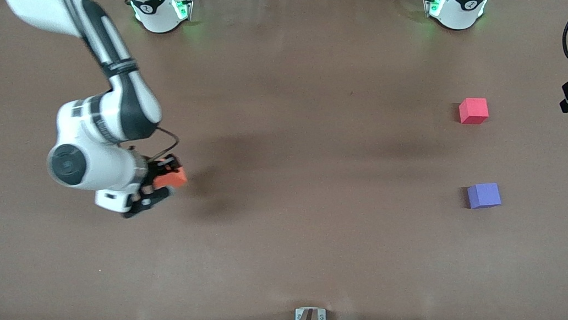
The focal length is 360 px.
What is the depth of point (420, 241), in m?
1.023
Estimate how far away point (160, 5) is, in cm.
120.3
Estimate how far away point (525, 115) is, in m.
1.161
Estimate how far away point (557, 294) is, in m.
0.966
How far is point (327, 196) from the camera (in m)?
1.077
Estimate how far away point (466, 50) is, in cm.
124.5
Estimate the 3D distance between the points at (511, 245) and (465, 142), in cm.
31.9
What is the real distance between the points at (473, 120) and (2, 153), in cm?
148.3
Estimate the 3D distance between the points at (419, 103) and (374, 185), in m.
0.314
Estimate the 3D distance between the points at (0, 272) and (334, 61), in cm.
116.1
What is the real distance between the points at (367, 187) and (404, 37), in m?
0.560
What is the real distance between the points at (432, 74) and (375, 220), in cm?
53.1
